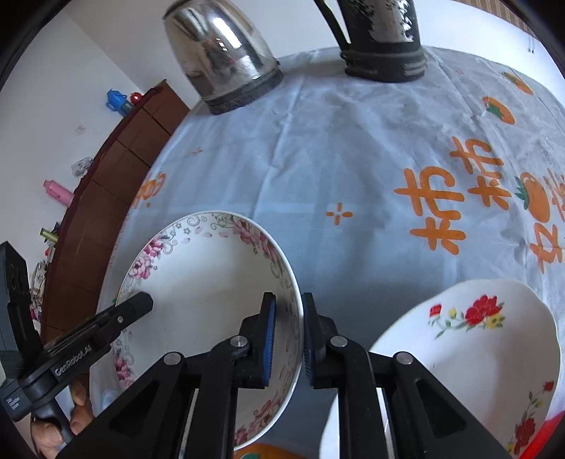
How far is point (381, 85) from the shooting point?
0.214 meters

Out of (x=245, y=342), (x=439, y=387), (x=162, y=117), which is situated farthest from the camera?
(x=162, y=117)

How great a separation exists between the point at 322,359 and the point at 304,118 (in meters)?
0.254

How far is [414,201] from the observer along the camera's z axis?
0.146 m

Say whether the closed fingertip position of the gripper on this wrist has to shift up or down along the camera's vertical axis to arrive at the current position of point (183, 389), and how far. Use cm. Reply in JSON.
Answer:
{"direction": "down", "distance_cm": 1.7}

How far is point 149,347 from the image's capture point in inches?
5.83

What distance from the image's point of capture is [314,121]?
0.224m

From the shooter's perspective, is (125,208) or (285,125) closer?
(285,125)

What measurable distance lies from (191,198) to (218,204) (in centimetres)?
5.3

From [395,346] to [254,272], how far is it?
10.1 centimetres

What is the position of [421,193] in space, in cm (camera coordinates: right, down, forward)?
(11.0, -4.0, 14.6)

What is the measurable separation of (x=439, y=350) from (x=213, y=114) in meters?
0.454

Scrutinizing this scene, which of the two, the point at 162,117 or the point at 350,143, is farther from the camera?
the point at 162,117

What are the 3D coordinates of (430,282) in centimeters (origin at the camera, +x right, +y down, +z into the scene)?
(9.9, 2.7, 12.1)

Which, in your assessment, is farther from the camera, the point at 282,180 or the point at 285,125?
the point at 285,125

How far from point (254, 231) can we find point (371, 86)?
0.260 meters

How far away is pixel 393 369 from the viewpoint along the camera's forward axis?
0.062 meters

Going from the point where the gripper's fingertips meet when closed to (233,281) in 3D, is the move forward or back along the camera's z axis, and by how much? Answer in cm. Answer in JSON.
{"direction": "forward", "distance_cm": 2.7}

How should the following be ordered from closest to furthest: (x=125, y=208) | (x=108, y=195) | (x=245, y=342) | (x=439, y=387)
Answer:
(x=439, y=387) < (x=245, y=342) < (x=108, y=195) < (x=125, y=208)

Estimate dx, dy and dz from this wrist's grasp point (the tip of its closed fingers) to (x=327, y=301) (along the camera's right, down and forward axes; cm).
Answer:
(2.8, 0.4, 1.5)

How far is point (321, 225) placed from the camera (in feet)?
0.555

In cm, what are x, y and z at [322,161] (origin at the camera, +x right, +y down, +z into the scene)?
(3.6, -7.8, 19.4)

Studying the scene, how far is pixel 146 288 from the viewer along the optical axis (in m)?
0.166

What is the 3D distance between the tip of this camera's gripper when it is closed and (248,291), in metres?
0.033

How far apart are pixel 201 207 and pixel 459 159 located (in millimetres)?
275

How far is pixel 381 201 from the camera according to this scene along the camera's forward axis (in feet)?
0.516

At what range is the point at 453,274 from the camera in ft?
0.380
